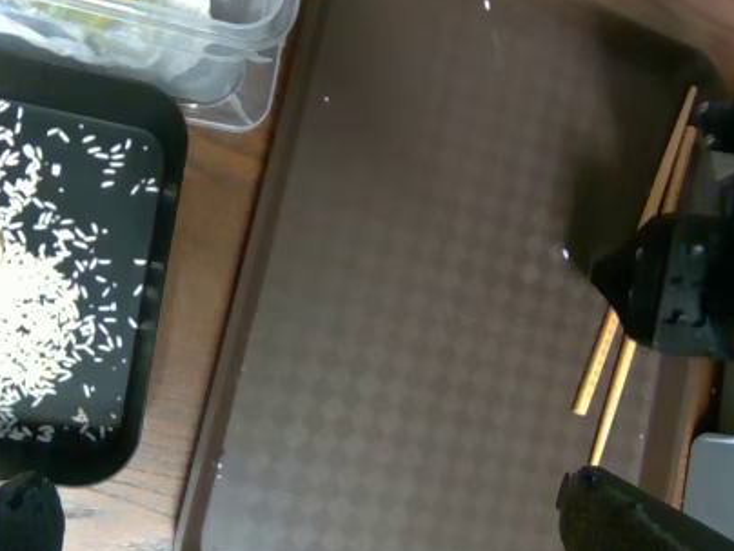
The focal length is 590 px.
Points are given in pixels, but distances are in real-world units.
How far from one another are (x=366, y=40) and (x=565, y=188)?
15.8cm

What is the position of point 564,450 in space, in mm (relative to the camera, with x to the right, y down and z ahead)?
(122, 110, 382)

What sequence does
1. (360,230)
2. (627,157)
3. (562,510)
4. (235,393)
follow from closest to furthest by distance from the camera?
(562,510), (235,393), (360,230), (627,157)

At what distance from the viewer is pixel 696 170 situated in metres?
0.43

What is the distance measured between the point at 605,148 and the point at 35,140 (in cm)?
34.8

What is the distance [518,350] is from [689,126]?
20.3cm

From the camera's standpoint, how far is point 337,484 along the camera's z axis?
1.078 ft

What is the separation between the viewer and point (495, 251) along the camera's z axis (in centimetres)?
37.5

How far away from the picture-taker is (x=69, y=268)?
0.29m

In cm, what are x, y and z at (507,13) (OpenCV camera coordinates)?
(8.8, -16.7, 39.1)

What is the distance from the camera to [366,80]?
35.3 cm

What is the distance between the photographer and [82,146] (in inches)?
11.58

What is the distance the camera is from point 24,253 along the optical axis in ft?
0.92

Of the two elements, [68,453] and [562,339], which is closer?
[68,453]

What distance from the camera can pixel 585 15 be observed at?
410 mm

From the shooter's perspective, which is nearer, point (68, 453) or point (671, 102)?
point (68, 453)

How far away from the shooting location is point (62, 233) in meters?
0.29

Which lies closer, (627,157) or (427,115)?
(427,115)

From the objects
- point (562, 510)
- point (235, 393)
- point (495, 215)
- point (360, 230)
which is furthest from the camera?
point (495, 215)

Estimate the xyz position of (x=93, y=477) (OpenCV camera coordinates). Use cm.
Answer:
(-12.8, 9.4, 26.1)

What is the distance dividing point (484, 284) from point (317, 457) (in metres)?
0.14

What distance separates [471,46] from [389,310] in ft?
0.57

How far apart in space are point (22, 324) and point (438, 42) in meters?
0.29
